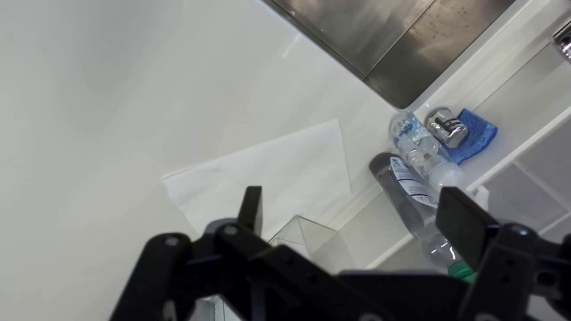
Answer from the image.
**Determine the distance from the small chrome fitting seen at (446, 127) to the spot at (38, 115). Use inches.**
approximately 21.4 inches

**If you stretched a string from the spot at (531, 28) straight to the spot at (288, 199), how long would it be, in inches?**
approximately 17.5 inches

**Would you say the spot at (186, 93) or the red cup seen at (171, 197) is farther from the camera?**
not found

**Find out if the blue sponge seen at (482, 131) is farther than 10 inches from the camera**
yes

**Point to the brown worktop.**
not in this picture

